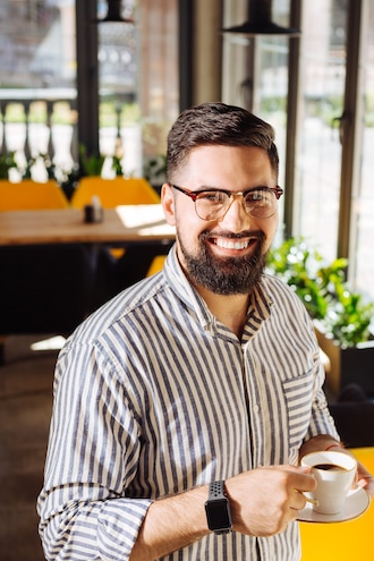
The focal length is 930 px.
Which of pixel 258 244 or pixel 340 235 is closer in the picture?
pixel 258 244

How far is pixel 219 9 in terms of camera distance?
7.89 metres

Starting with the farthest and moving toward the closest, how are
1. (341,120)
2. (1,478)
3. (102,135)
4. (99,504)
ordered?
(102,135), (341,120), (1,478), (99,504)

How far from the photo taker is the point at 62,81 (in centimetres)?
824

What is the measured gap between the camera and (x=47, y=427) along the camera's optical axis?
195 inches

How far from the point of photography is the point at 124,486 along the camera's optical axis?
1502 mm

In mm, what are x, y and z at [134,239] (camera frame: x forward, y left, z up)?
(5817, 328, 254)

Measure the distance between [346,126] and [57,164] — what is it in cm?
371

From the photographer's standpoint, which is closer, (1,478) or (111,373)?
(111,373)

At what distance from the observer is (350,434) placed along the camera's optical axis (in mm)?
3274

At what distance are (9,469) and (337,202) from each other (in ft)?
8.25

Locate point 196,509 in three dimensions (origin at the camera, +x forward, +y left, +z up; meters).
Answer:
(1.39, -0.01, -0.34)

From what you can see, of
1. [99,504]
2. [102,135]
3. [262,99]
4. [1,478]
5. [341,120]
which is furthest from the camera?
[102,135]

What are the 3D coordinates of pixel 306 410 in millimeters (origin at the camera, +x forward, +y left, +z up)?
(1745, -223, -243)

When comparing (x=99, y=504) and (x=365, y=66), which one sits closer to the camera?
(x=99, y=504)

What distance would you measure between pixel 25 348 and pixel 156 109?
3130 mm

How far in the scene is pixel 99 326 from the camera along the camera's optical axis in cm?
155

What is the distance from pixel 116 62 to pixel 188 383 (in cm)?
704

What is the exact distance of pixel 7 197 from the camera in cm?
701

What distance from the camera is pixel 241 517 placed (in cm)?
138

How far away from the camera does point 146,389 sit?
59.8 inches

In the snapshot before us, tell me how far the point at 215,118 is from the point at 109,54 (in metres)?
6.93

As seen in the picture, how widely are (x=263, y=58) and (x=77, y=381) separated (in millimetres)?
5864
